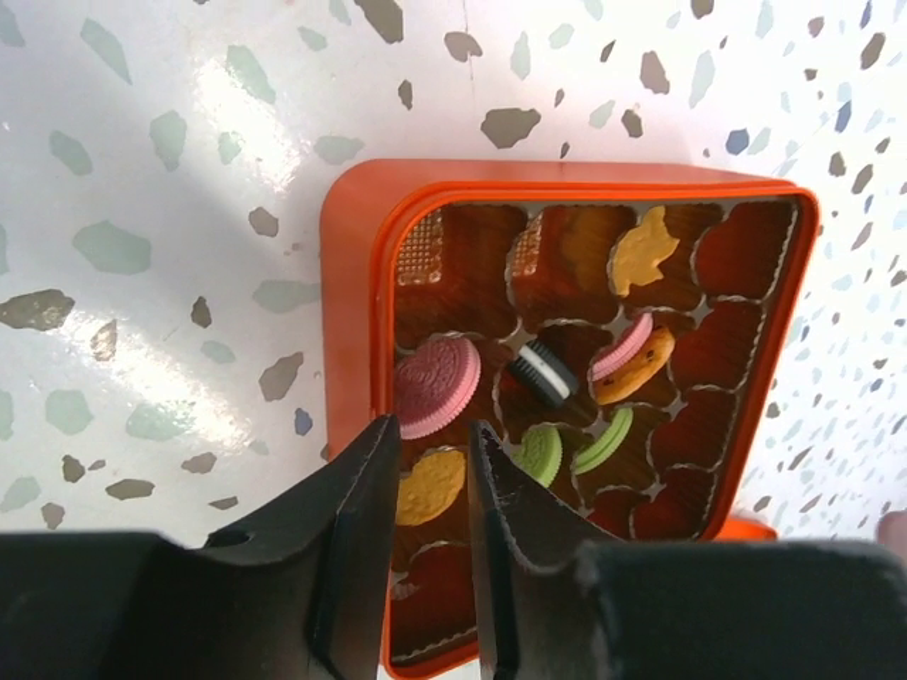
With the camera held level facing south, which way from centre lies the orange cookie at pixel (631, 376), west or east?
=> west
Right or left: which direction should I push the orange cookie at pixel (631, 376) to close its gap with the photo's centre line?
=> left
